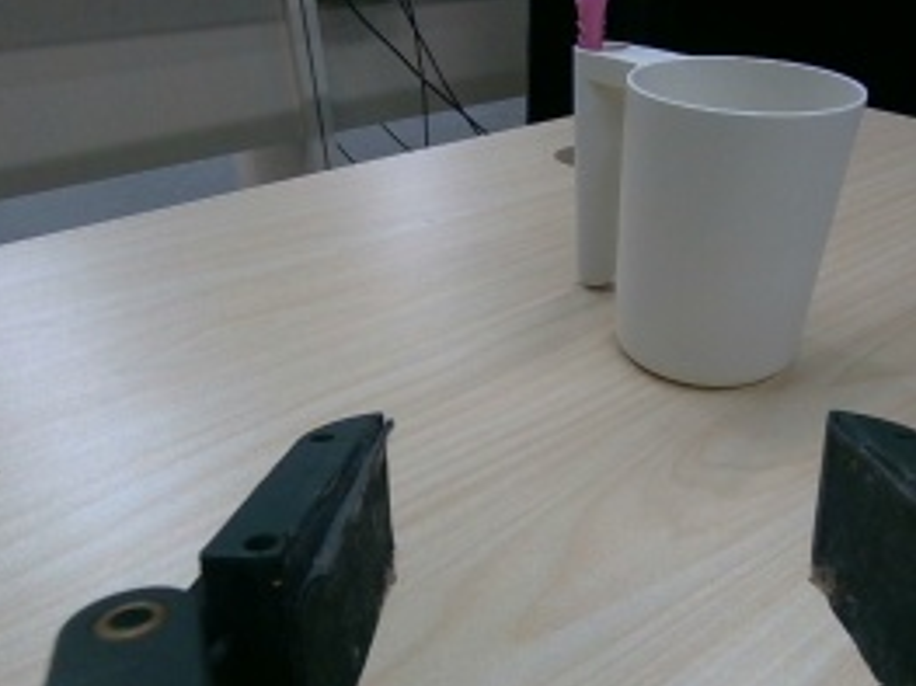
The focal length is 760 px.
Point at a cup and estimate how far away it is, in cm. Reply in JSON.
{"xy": [740, 123], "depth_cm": 21.4}
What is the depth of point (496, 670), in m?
0.18
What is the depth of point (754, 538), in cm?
21.5
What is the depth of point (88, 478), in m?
0.23
